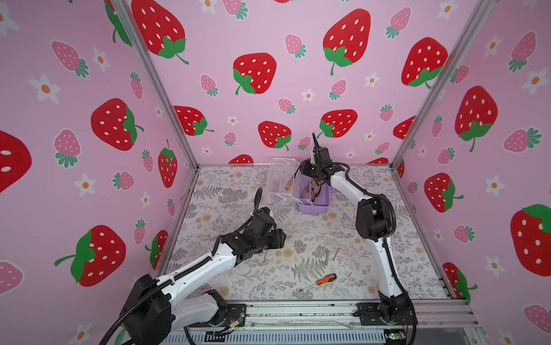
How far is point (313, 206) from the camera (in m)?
0.98
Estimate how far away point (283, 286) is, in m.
0.82
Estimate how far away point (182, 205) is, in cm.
112.3
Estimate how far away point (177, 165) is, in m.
1.09
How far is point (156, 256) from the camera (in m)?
0.91
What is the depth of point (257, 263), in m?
0.88
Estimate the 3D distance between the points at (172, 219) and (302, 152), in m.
0.77
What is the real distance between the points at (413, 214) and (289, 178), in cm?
66.8
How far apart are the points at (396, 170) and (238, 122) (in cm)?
96.6
